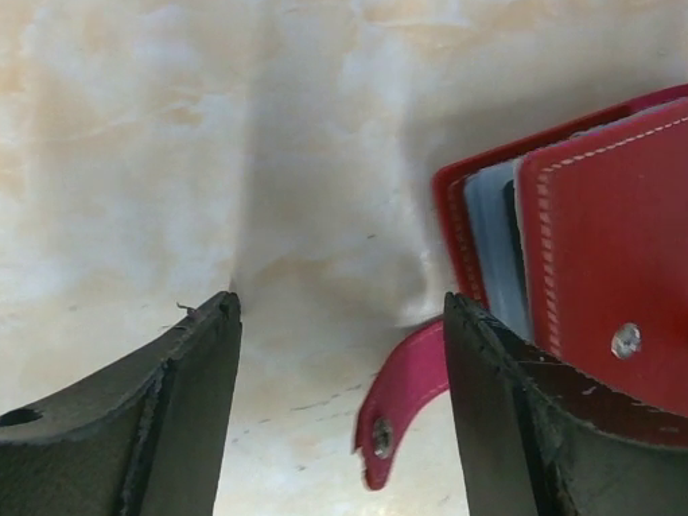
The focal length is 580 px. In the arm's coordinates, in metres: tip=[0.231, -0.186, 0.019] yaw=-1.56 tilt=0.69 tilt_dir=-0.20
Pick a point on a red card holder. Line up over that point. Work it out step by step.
Red card holder: pixel (625, 202)
Where the gripper would land: (333, 298)
Offset right in the picture ≈ 0.061 m
Offset up in the picture ≈ 0.029 m
Picture right, in the arm's axes = (cos(yaw), sin(yaw)) = (cos(-1.56), sin(-1.56)) = (0.011, -1.000)
Picture up, in the arm's axes = (-sin(yaw), cos(yaw)) = (1.000, 0.011)
Move = offset right × picture right + offset up × picture up = 0.061 × (0.011, -1.000) + 0.029 × (1.000, 0.011) = (0.030, -0.061) m
New position = tip + move = (0.231, -0.186) + (0.030, -0.061) = (0.261, -0.247) m
Distance to move = √(0.030² + (-0.061)²) = 0.068 m
Lined up already (within 0.02 m)? 0.068 ≥ 0.02, so no
